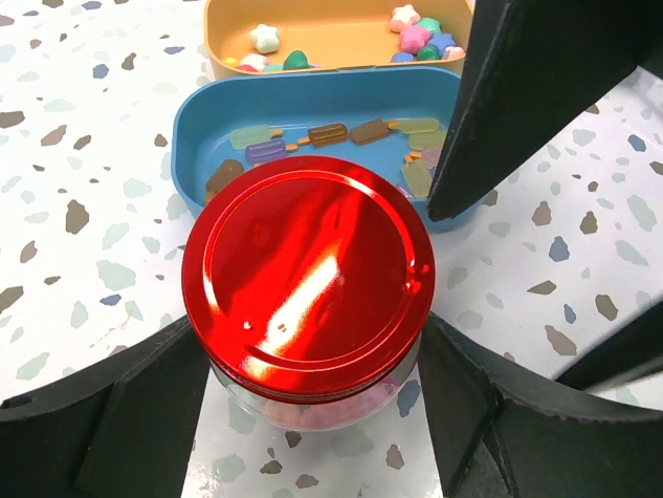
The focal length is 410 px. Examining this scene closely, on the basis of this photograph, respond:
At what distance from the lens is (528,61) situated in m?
0.100

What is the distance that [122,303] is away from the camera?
0.229 metres

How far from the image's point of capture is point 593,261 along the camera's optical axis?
0.825 ft

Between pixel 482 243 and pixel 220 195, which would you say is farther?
pixel 482 243

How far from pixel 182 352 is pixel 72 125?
9.77 inches

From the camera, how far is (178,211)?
0.844 feet

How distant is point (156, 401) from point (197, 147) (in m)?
0.196

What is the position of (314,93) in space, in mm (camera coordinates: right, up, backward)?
(-11, 102, -268)

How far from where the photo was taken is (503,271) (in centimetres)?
24.6

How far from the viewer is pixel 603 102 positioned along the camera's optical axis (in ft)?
1.033

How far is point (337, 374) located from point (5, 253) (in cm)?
24.7

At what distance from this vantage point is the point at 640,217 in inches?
10.52

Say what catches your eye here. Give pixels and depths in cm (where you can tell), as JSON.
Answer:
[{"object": "upright clear jar", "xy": [310, 413]}, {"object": "yellow-orange tin", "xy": [221, 45], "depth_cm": 30.4}, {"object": "oval blue tin", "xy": [183, 154], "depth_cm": 23.8}]

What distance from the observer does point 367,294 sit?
3.81 inches

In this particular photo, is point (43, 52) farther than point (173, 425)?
Yes

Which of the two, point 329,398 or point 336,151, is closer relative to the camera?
point 329,398

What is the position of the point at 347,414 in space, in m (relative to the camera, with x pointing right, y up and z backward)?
(0.004, -0.044, -0.108)

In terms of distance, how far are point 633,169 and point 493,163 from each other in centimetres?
22.7
